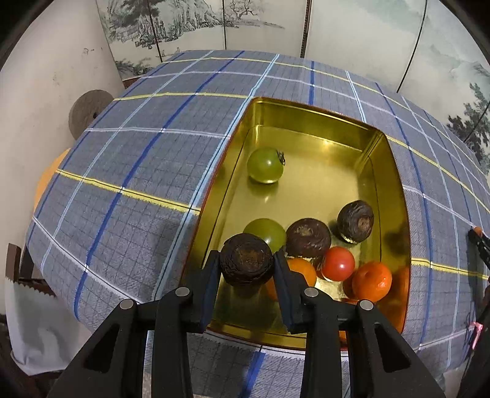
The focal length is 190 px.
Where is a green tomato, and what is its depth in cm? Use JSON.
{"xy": [268, 230], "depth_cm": 14.2}
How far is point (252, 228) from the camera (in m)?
0.145
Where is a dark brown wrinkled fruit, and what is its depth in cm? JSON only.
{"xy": [356, 216], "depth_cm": 14.8}
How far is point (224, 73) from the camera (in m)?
0.334
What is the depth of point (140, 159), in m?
0.220
